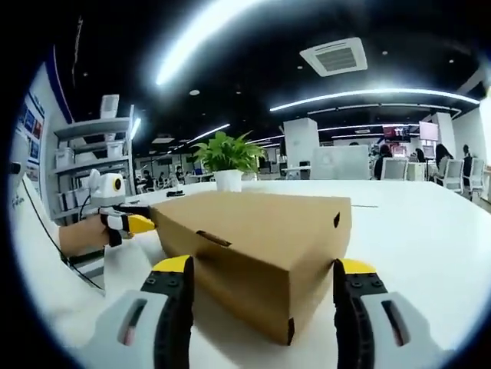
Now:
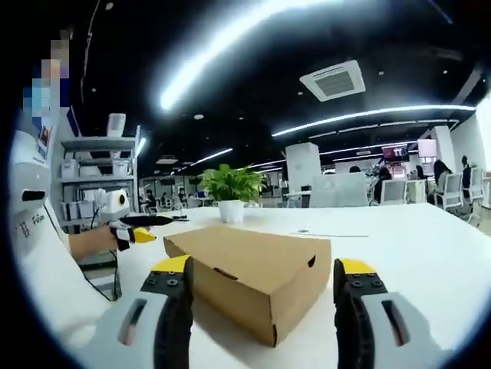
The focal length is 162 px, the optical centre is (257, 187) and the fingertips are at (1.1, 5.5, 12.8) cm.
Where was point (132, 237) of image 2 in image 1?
[125, 226]
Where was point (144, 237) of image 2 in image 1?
[141, 224]
